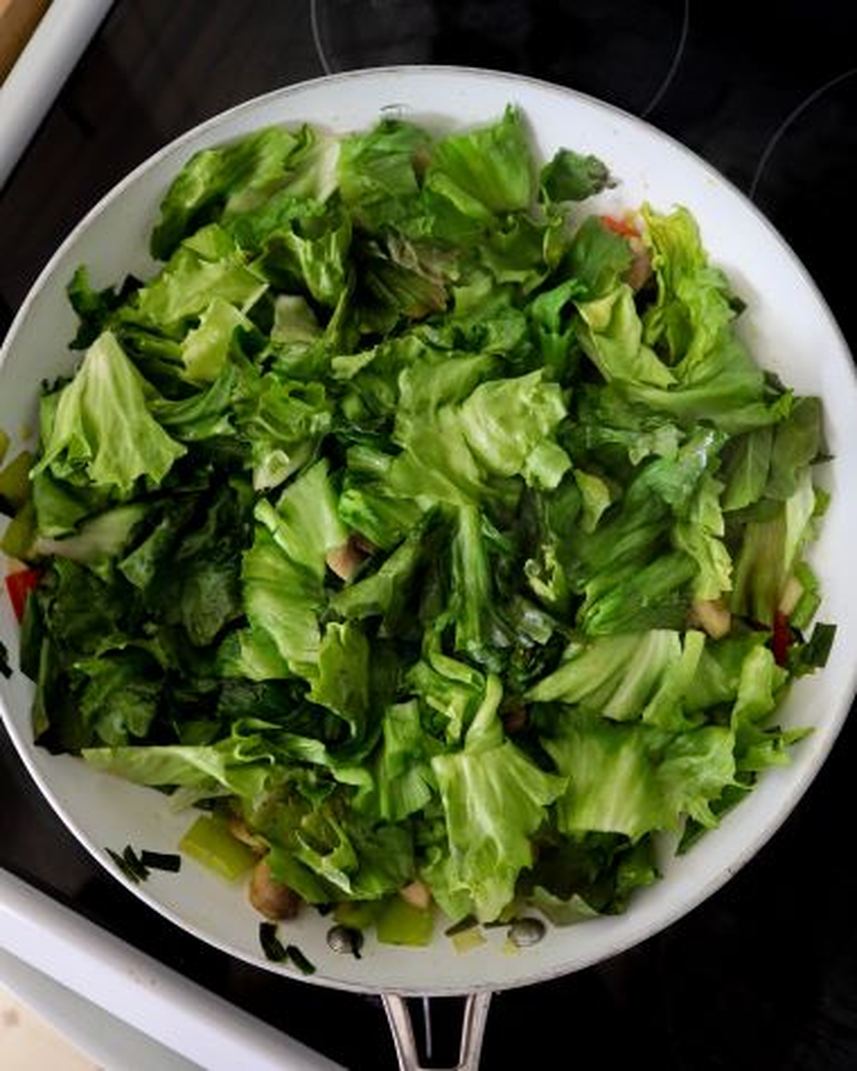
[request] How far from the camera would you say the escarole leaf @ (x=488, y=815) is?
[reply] The depth is 63.0 centimetres.
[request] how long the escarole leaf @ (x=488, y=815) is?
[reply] around 7.7 centimetres
